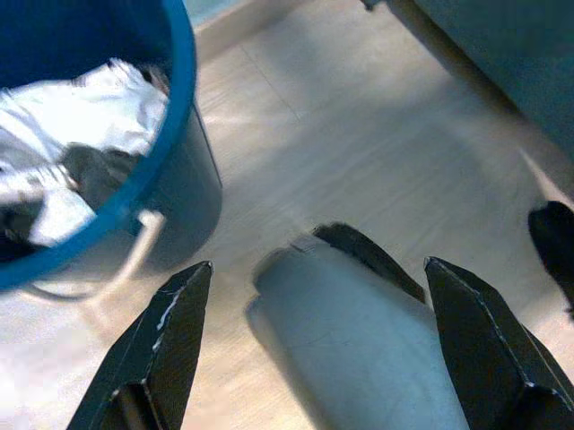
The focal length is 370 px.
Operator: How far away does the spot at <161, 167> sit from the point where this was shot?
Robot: Approximately 24.0 cm
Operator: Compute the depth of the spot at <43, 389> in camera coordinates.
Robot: Approximately 48.4 cm
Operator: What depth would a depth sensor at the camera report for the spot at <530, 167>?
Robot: Approximately 55.9 cm
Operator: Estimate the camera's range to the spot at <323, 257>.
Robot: Approximately 19.1 cm
